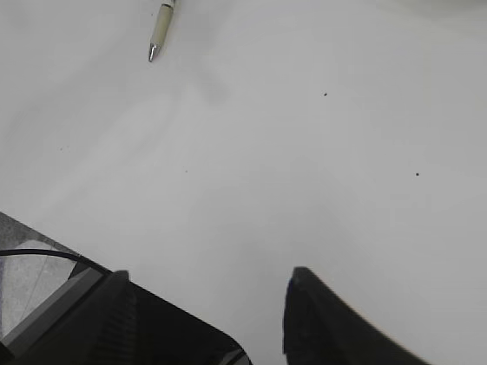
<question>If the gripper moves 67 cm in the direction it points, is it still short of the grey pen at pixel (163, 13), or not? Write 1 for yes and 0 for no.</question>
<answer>0</answer>
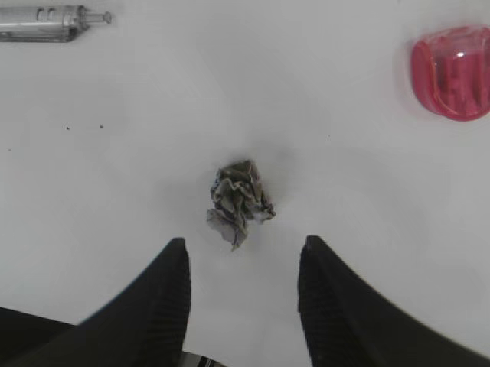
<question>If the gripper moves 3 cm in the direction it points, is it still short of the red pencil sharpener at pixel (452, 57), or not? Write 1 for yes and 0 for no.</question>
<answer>1</answer>
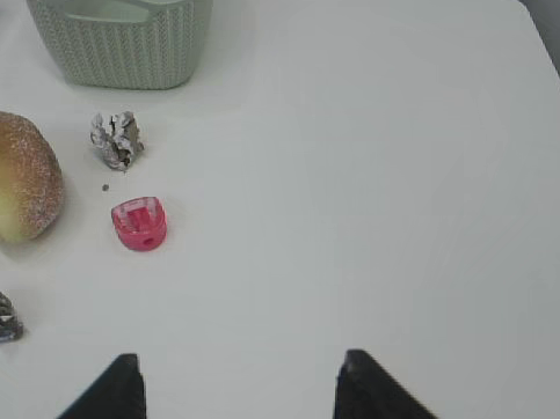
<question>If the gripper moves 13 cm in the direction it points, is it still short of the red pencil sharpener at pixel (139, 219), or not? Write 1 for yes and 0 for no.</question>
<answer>1</answer>
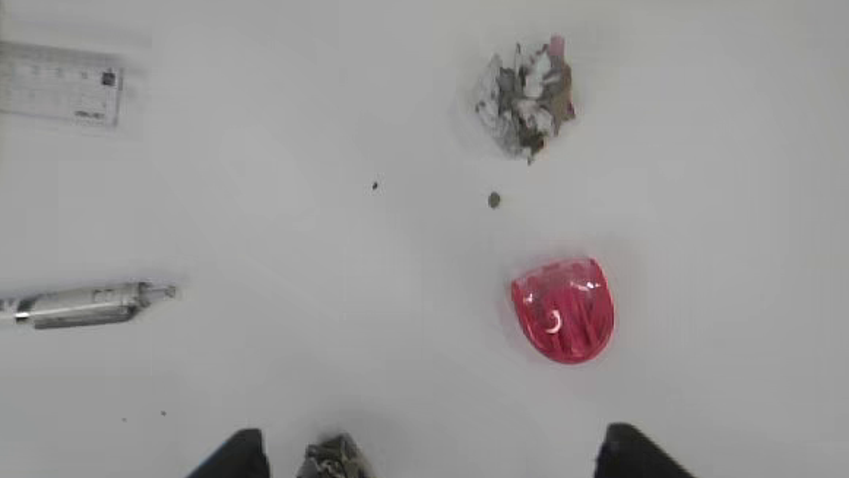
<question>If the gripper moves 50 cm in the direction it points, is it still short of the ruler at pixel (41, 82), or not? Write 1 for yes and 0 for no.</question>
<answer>0</answer>
